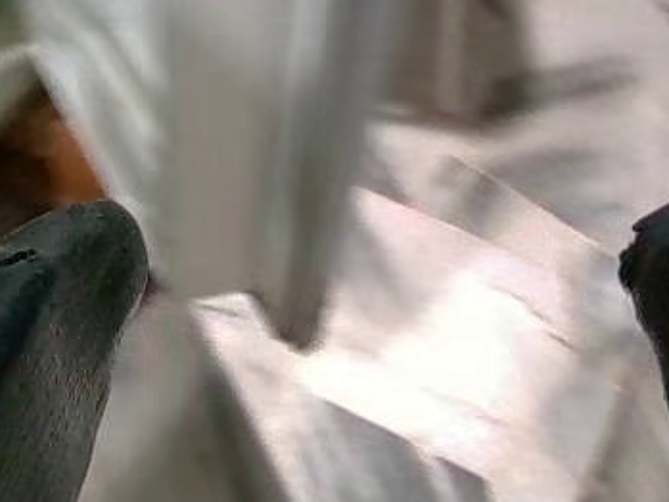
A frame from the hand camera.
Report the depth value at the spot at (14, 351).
Roughly 2.7 inches.

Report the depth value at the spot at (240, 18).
Roughly 15.6 inches.

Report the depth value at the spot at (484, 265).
Roughly 41.5 inches.

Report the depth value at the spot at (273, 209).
Roughly 20.8 inches.

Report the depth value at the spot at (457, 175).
Roughly 45.2 inches.

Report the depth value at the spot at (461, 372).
Roughly 37.5 inches.

